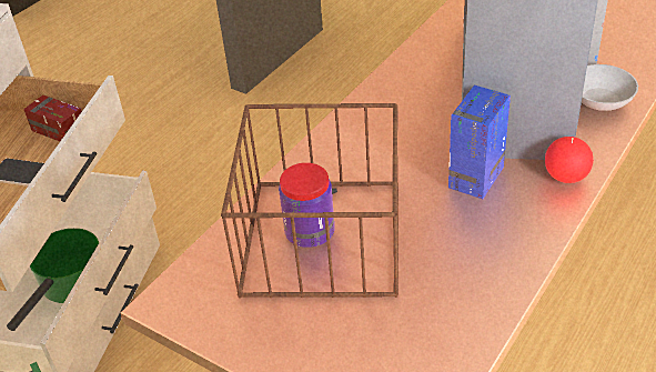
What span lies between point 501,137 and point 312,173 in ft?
1.069

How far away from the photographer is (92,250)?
7.453 ft

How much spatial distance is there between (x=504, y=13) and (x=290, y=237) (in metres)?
0.482

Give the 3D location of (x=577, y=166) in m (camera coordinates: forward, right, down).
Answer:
(1.398, 0.411, -0.033)

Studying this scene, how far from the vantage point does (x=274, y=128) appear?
9.547 feet

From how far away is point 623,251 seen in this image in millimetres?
2398

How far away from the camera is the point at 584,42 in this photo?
132.6 centimetres

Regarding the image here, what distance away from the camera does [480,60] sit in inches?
54.12

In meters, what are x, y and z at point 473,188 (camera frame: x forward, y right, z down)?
(1.426, 0.242, 0.004)

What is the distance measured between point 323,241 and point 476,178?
0.897 ft

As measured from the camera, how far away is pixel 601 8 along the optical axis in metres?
1.565

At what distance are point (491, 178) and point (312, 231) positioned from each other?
32.2cm

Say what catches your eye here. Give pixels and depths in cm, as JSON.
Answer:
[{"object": "bowl", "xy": [607, 87], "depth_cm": 162.7}, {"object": "box", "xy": [477, 141], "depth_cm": 135.7}, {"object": "jar", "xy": [306, 197], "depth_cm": 130.1}]

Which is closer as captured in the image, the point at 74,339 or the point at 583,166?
the point at 583,166

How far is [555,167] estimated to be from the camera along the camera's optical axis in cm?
141.2

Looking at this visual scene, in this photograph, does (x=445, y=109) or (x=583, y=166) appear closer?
(x=583, y=166)

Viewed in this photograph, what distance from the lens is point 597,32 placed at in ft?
5.251

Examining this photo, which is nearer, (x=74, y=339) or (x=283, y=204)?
(x=283, y=204)
